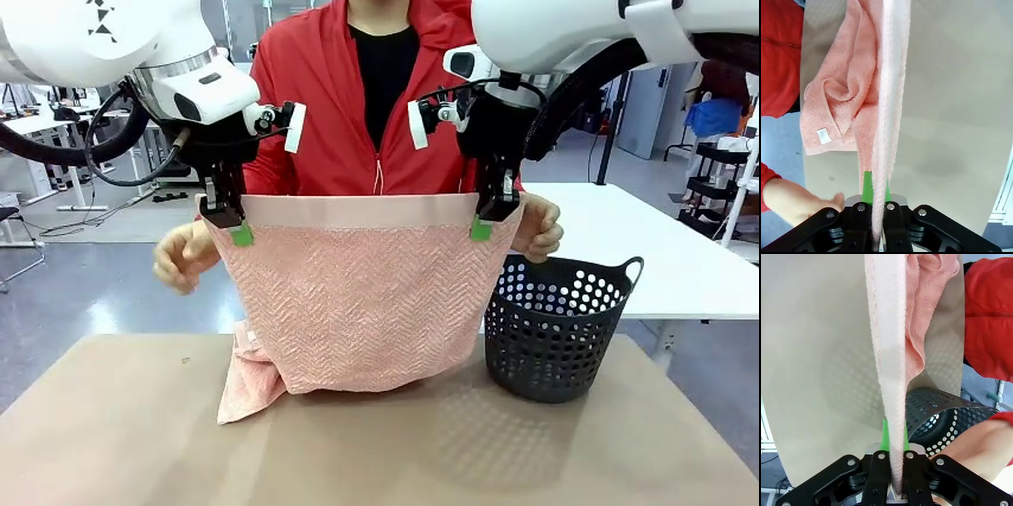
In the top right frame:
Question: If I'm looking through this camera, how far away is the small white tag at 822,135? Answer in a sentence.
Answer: Looking through the camera, the small white tag at 822,135 is about 54.9 cm away.

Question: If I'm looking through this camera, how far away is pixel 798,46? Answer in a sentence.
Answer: Looking through the camera, pixel 798,46 is about 50.0 cm away.

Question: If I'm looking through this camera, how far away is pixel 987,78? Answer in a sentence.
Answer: Looking through the camera, pixel 987,78 is about 42.9 cm away.

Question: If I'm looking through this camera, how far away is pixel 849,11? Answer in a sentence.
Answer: Looking through the camera, pixel 849,11 is about 43.4 cm away.

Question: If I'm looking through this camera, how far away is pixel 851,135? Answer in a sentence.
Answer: Looking through the camera, pixel 851,135 is about 52.4 cm away.

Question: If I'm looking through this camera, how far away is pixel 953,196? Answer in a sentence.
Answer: Looking through the camera, pixel 953,196 is about 50.9 cm away.

